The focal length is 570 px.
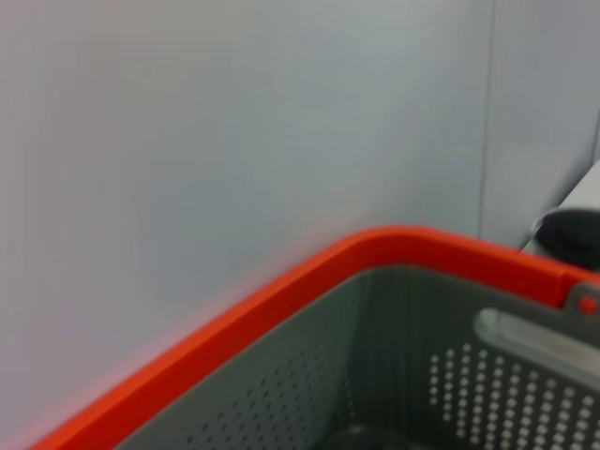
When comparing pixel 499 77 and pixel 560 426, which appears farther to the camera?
pixel 499 77

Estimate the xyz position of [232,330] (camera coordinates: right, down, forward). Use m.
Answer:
(-0.031, 0.052, 0.290)

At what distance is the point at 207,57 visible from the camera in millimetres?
245

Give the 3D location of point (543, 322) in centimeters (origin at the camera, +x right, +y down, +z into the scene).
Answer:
(13.3, 5.0, 30.7)

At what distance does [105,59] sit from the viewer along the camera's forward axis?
0.213 metres

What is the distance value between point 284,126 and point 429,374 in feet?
0.650

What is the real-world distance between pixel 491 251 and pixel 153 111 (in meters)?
0.192

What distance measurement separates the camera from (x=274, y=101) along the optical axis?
28.0 centimetres

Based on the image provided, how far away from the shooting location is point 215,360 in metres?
0.288

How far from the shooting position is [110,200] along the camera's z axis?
23.2cm

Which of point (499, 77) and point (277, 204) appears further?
point (499, 77)

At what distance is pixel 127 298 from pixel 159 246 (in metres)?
0.027

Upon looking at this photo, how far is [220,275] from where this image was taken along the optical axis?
0.289m

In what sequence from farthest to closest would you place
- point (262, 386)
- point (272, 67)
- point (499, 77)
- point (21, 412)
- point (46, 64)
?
point (499, 77), point (262, 386), point (272, 67), point (21, 412), point (46, 64)

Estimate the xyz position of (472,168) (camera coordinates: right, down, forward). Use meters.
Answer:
(0.142, -0.048, 0.458)

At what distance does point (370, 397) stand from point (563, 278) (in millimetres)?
160

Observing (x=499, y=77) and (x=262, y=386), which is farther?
(x=499, y=77)

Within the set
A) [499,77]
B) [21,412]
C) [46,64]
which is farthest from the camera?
[499,77]

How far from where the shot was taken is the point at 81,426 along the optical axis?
0.248 metres

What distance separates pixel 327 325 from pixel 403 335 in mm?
57

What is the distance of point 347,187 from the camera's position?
13.55 inches

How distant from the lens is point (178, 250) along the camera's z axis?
0.869 feet

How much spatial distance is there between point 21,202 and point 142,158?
1.96 inches
